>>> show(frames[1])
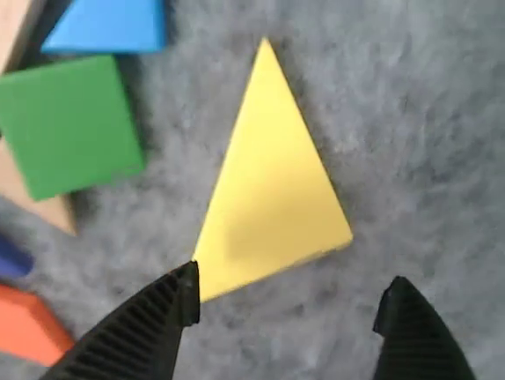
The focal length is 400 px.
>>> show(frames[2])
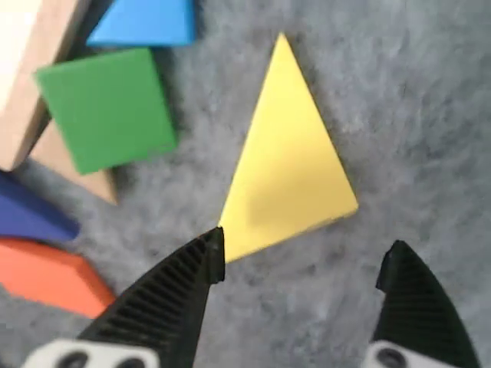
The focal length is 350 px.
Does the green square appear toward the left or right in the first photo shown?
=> left
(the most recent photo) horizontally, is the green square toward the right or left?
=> left
